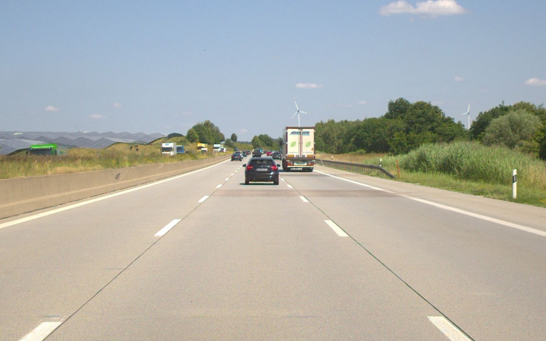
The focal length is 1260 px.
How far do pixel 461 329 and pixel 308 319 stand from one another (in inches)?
58.0

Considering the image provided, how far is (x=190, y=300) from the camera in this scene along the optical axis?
13.2 metres

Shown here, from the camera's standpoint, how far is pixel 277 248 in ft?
65.8

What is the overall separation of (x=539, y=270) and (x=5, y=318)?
25.7 ft

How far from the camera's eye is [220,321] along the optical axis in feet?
37.5

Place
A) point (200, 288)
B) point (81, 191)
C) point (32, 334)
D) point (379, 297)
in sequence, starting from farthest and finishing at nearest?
point (81, 191) > point (200, 288) > point (379, 297) > point (32, 334)

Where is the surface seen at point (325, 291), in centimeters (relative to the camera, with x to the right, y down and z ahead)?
(59, 134, 1404)

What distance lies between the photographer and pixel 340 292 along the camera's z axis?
13944 mm

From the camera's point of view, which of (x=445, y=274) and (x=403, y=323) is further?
(x=445, y=274)

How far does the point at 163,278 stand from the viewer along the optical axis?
1531 cm

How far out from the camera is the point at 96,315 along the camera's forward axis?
11.8 meters

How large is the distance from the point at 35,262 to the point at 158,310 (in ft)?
19.1

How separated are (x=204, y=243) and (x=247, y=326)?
10447 millimetres

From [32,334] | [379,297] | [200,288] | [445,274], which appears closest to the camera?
[32,334]

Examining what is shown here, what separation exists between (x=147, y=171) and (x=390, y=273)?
48.6 metres

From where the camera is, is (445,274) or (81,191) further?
(81,191)

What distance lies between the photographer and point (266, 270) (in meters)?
16.5

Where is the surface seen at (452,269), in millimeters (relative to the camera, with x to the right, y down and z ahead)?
(2404, 1316, 16868)

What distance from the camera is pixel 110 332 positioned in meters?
10.8

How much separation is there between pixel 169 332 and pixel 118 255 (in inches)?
319

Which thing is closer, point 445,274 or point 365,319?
point 365,319

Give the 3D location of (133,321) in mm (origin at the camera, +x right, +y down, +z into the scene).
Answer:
(-1275, 1368, 11476)

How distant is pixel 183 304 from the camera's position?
1280 cm
